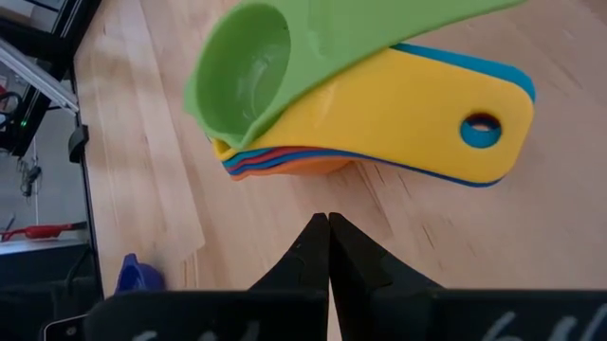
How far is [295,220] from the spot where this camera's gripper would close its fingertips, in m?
0.084

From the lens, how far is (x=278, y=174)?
0.203 metres

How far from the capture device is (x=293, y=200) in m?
0.194

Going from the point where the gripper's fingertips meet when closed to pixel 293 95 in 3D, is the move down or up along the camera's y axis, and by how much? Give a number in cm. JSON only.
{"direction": "up", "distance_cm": 4.6}

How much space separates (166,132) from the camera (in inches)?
11.57

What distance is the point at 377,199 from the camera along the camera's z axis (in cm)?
16.1

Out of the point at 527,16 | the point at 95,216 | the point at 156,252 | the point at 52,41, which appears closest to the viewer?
the point at 527,16

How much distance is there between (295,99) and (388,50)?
35 millimetres

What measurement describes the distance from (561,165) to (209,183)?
0.218 meters

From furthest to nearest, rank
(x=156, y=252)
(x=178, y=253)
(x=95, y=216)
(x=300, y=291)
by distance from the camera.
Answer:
(x=95, y=216) > (x=156, y=252) > (x=178, y=253) > (x=300, y=291)

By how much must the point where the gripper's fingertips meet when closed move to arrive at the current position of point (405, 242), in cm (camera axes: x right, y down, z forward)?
(4.0, 1.5, 4.1)

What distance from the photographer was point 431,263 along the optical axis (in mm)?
142

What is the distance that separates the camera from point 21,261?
187.7 cm

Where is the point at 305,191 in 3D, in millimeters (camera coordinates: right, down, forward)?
(3, 12, 189)

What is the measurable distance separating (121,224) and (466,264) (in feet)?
1.095

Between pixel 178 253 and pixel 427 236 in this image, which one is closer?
pixel 427 236

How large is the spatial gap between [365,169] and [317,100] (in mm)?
71

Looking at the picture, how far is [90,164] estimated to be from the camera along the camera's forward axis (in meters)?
0.404

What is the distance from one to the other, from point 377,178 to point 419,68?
0.260 feet

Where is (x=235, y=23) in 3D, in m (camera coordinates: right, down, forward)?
(-0.029, -0.067, 0.137)

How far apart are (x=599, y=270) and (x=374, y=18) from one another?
0.118 m

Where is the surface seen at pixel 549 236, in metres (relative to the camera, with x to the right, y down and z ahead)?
(0.096, 0.025, 0.117)

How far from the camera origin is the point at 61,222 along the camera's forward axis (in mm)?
2775

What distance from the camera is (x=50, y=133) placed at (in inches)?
20.62

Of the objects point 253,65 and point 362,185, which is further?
point 362,185

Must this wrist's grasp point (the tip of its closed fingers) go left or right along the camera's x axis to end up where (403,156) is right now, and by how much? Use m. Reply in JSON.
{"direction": "right", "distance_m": 0.020}
